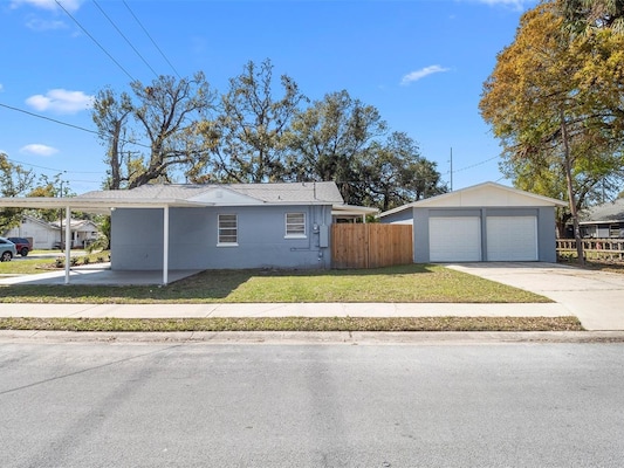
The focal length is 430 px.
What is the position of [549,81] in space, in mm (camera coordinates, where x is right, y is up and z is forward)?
(9576, 6169, 17555)

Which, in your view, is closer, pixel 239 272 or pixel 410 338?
pixel 410 338

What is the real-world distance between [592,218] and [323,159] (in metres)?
22.4

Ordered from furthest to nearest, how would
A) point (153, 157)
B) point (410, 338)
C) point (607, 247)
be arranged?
point (153, 157) > point (607, 247) > point (410, 338)

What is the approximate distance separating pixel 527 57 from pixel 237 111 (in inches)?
934

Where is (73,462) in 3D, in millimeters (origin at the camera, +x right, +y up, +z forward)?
(-1739, -1665, 3062)

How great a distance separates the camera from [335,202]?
1691cm

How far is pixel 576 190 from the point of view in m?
32.9

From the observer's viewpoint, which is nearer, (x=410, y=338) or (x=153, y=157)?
(x=410, y=338)

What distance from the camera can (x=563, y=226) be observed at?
116ft

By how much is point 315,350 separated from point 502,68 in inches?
693

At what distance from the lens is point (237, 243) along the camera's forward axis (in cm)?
1701

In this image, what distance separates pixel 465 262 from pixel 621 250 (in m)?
6.88

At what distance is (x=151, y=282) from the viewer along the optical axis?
12.7 m

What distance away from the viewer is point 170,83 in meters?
31.1

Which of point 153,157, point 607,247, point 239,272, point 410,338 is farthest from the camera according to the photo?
point 153,157

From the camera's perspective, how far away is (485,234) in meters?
20.1

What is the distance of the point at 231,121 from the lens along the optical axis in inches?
1379

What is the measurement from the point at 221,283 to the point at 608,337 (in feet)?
30.6

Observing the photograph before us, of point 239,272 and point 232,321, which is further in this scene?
point 239,272

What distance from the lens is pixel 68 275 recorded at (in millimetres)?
12780

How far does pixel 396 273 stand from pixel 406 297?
17.8 ft

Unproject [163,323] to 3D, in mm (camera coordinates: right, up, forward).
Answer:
(-2640, -1587, 7508)
